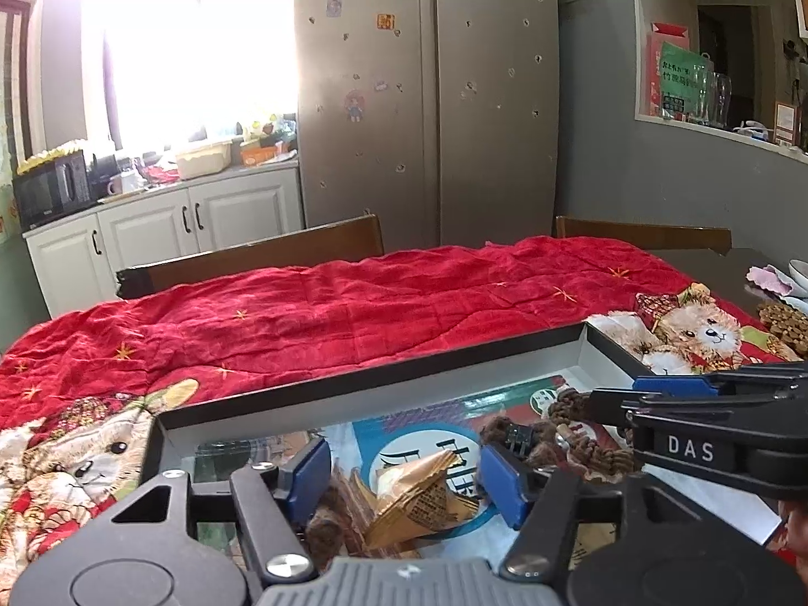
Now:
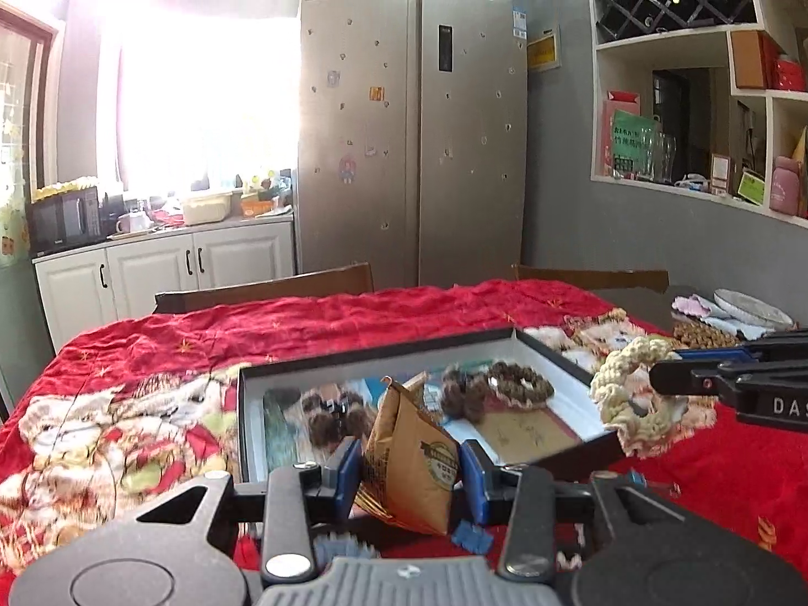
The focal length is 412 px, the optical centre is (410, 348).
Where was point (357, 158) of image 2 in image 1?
[365, 93]
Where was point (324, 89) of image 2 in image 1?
[324, 19]
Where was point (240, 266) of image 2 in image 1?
[241, 220]
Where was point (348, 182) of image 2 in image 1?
[356, 121]
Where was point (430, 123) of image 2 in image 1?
[449, 53]
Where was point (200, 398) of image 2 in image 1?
[122, 446]
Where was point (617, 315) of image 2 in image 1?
[699, 293]
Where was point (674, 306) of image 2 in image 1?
[749, 277]
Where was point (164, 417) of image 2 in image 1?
[78, 476]
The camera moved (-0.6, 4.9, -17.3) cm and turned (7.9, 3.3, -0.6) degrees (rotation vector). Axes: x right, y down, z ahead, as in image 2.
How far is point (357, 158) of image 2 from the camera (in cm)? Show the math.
Match in image 1: (365, 93)
Lens distortion: too large to triangulate
Depth by eye: about 133.9 cm
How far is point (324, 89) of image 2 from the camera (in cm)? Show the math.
Match in image 1: (324, 19)
Lens distortion: too large to triangulate
Depth by eye: about 120.0 cm
